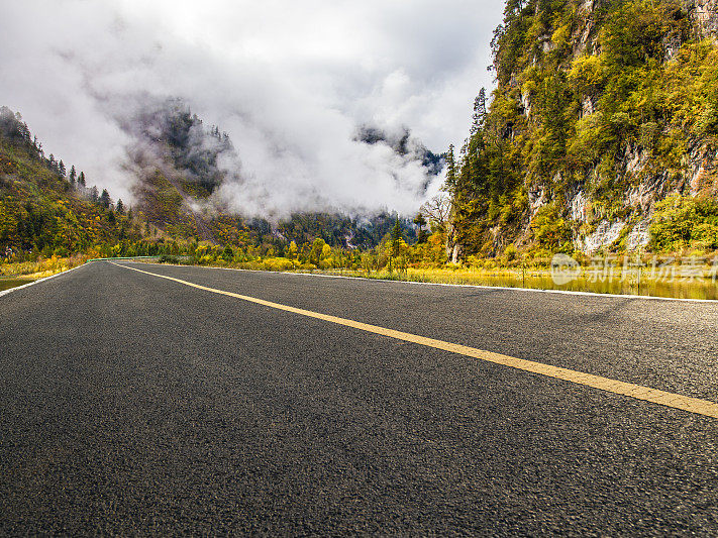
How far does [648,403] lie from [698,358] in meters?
1.03

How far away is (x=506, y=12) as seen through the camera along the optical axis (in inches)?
1850

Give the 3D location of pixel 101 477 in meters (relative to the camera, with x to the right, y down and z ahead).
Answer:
(-0.91, 0.74, 1.19)

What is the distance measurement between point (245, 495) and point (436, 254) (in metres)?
49.2

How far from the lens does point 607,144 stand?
2724cm

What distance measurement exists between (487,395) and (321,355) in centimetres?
129

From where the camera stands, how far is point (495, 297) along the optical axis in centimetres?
526

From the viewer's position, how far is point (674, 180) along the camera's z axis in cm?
2211

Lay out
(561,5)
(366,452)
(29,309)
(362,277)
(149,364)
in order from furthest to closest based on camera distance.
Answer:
(561,5), (362,277), (29,309), (149,364), (366,452)

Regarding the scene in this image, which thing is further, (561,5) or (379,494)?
(561,5)

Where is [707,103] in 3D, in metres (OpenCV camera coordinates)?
(23.35, -11.06, 20.98)

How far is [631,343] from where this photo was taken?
253 cm

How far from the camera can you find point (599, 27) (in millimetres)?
31931

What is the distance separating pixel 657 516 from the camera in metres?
0.85

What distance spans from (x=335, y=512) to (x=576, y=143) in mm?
36165

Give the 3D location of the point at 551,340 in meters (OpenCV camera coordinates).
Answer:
(1.61, 0.60, 2.66)

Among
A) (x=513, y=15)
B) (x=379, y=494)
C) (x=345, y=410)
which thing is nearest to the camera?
(x=379, y=494)

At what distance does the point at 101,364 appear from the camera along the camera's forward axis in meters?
2.60

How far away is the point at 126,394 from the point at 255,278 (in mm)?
10554

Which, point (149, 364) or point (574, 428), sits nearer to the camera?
point (574, 428)

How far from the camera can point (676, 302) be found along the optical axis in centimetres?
419

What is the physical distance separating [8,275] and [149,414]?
32.4 meters

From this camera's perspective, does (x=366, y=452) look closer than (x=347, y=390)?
Yes
